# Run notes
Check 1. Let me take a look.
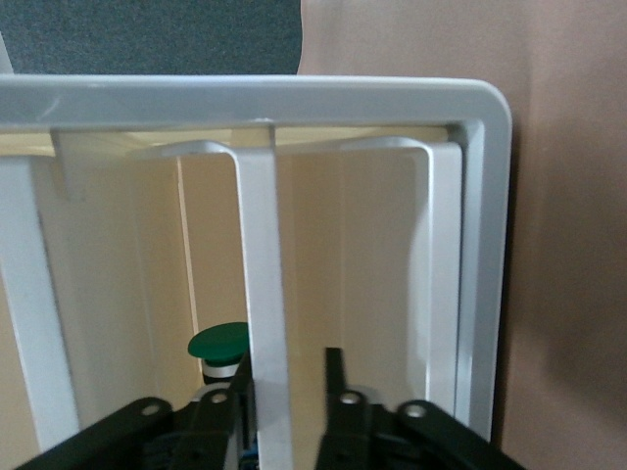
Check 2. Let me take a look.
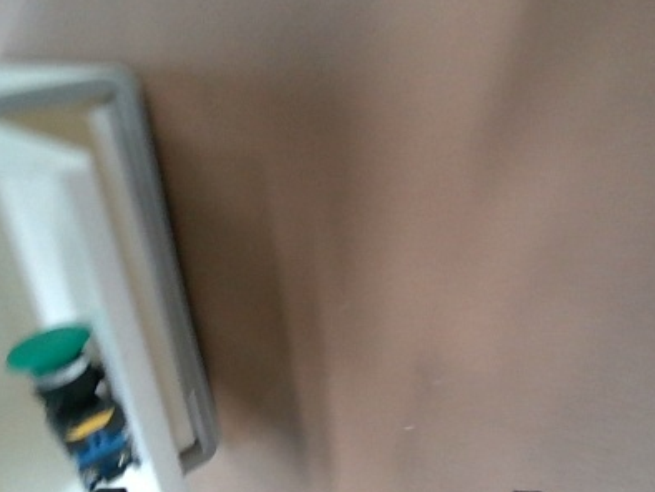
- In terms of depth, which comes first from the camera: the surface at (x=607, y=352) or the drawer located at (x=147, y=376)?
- the surface at (x=607, y=352)
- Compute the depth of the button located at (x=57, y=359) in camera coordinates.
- around 31.3 cm
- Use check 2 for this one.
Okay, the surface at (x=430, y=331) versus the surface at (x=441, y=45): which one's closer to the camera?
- the surface at (x=441, y=45)
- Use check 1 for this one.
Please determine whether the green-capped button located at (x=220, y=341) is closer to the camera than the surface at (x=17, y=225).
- no
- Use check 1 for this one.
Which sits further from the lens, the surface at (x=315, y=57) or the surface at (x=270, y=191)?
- the surface at (x=315, y=57)
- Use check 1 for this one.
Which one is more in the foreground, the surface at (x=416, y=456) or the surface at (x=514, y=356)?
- the surface at (x=416, y=456)
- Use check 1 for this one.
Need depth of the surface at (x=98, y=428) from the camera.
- around 10.4 cm
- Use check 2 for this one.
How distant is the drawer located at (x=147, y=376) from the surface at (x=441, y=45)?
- around 21.3 cm
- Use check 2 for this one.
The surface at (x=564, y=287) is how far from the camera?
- around 18.2 cm
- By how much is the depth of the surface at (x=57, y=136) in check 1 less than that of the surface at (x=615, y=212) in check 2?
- 5.4 cm
